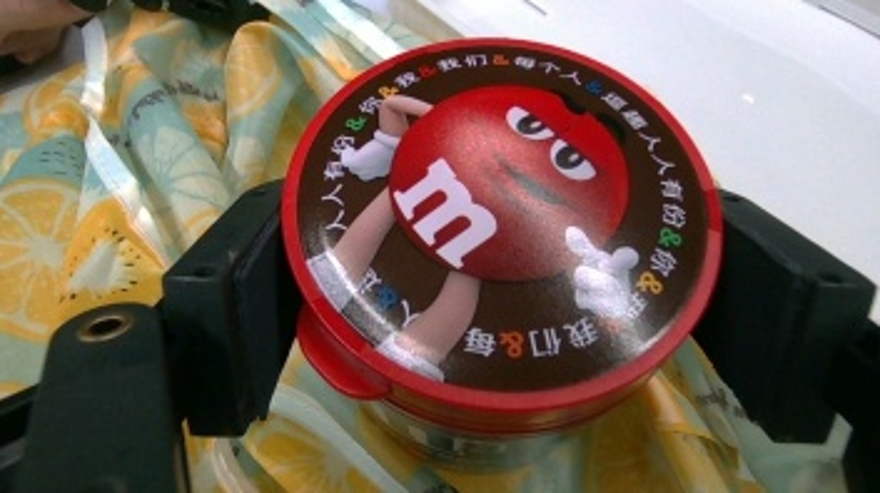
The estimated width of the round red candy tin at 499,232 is 64 mm.
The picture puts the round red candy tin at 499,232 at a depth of 80 mm.
